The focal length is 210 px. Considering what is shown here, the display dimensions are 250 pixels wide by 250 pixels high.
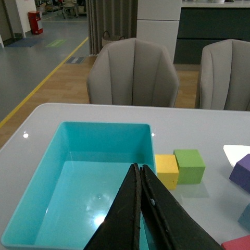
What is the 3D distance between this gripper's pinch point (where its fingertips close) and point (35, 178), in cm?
34.9

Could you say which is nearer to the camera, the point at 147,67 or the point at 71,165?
the point at 71,165

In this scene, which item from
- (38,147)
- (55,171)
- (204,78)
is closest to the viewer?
(55,171)

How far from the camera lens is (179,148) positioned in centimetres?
63.1

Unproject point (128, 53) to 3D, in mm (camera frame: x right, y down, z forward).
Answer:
(18, -328, 958)

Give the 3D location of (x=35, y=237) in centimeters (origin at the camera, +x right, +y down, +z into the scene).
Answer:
(-17.1, 21.5, 38.6)

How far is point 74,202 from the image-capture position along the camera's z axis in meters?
0.461

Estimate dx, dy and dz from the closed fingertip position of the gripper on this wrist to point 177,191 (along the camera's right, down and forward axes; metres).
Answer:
(0.119, 0.135, 0.394)

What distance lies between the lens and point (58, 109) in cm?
84.2

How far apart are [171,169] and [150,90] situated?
1.915 ft

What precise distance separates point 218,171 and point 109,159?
29.3 centimetres

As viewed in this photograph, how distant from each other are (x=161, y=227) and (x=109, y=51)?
3.165ft

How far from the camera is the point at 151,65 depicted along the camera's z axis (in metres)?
0.958

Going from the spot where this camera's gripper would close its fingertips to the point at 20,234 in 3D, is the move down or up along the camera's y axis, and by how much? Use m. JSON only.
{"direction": "down", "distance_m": 0.155}

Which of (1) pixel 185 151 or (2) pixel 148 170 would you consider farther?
(1) pixel 185 151

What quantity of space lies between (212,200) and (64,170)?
36.9 cm

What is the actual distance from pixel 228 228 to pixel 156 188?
439 mm

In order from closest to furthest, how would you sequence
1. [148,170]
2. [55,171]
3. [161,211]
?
[161,211]
[148,170]
[55,171]

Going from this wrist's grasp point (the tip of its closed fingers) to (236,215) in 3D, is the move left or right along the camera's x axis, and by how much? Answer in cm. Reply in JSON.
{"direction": "right", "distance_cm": 23.3}

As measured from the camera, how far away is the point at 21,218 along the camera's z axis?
338 mm

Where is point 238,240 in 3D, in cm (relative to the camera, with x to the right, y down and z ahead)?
(18.9, 19.2, 34.5)

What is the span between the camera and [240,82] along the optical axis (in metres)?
0.970

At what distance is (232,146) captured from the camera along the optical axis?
0.650m

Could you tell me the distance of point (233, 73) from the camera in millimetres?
969

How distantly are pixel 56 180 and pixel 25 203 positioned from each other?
0.500 ft

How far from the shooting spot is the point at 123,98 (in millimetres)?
1018

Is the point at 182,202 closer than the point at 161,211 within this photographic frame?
No
